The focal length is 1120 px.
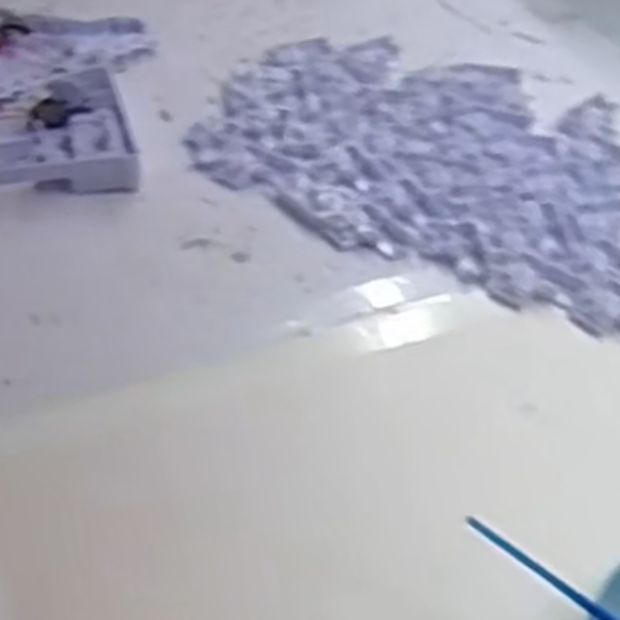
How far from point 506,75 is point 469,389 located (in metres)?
0.32

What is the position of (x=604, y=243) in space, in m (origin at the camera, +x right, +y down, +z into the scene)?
(0.174, -0.040, 0.681)

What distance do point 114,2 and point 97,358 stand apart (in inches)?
16.41

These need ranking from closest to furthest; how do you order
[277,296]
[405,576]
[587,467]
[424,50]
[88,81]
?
[405,576], [587,467], [277,296], [88,81], [424,50]

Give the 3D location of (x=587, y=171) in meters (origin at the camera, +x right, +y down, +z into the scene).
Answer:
(0.177, -0.089, 0.738)

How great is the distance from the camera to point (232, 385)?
594 millimetres

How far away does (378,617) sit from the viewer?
50.4cm

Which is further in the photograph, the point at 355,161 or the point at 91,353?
the point at 355,161

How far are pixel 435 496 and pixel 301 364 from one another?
4.23 inches

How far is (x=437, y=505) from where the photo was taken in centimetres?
54.8

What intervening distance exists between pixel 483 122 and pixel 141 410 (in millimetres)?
340

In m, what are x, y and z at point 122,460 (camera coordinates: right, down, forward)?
(-0.093, 0.075, 0.548)

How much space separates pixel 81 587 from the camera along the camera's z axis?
49.7 centimetres

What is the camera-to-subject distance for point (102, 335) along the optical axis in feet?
2.03

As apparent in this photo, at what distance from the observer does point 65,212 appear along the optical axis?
27.52 inches

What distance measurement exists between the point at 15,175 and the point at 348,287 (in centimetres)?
22.4

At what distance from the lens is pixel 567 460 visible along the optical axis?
0.57 m

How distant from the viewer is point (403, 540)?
530 millimetres

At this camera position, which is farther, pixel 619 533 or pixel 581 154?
pixel 581 154

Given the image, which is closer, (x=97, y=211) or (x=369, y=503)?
(x=369, y=503)

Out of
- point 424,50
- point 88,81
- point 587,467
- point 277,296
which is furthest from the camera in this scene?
point 424,50

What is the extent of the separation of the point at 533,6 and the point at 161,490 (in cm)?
55.3

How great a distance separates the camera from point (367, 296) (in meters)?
0.65
